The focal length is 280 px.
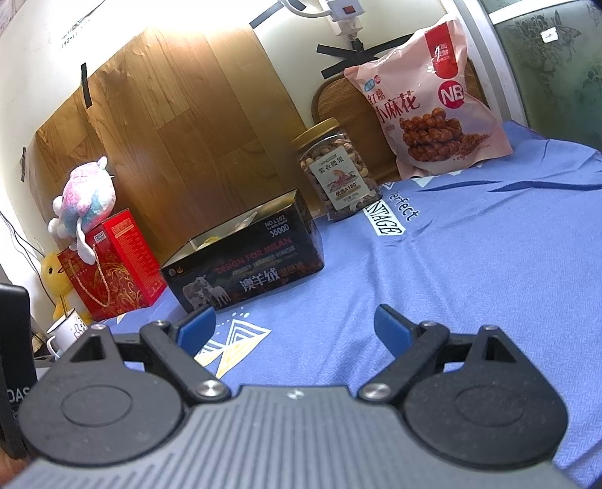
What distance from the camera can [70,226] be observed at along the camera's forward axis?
16.37 inches

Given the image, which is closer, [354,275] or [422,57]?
[354,275]

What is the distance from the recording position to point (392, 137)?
428 millimetres

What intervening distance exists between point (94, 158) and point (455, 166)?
720mm

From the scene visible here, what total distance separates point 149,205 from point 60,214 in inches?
8.09

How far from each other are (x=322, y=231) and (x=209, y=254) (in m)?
0.19

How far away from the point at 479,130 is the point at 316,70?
1.008ft

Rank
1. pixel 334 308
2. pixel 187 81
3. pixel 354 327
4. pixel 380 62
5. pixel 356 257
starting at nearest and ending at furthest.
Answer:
1. pixel 354 327
2. pixel 334 308
3. pixel 356 257
4. pixel 380 62
5. pixel 187 81

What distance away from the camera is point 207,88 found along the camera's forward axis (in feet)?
1.47

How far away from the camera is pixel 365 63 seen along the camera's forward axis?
40.3 cm

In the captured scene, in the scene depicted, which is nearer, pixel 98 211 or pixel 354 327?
pixel 354 327

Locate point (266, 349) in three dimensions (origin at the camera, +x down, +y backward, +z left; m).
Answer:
(0.097, -0.235, 0.023)

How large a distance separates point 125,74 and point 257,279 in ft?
1.67

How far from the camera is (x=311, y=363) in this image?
19.4cm

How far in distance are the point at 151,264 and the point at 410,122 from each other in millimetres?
556

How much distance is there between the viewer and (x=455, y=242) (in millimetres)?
229

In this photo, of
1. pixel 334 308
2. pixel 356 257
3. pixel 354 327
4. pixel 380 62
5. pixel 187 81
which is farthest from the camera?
pixel 187 81

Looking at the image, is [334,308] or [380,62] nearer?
[334,308]

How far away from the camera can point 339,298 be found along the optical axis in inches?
9.92

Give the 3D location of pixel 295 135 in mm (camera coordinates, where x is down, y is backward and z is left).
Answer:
(-191, -487, -8)

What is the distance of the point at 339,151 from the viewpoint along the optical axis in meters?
0.41

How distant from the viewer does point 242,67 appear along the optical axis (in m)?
0.43

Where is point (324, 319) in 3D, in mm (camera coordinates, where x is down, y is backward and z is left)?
(69, -236, -29)
